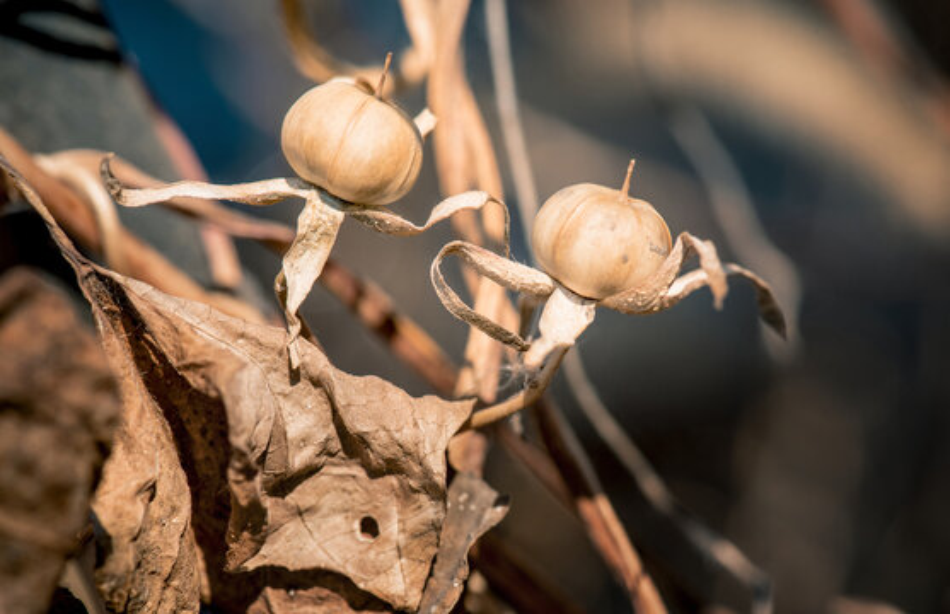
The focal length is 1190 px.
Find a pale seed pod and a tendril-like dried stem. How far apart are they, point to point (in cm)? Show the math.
Pale seed pod: pixel (352, 142), depth ≈ 8.8 cm
Tendril-like dried stem: pixel (521, 396), depth ≈ 9.3 cm
Offset in the image plane ≈ 2.3 cm
Depth offset = 9.3 - 8.8 = 0.5 cm
Distance = √(offset in the image plane² + depth offset²) = √(2.3² + 0.5²) = 2.4 cm
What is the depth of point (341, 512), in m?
0.09
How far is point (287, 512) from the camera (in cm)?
8.9
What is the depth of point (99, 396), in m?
0.07
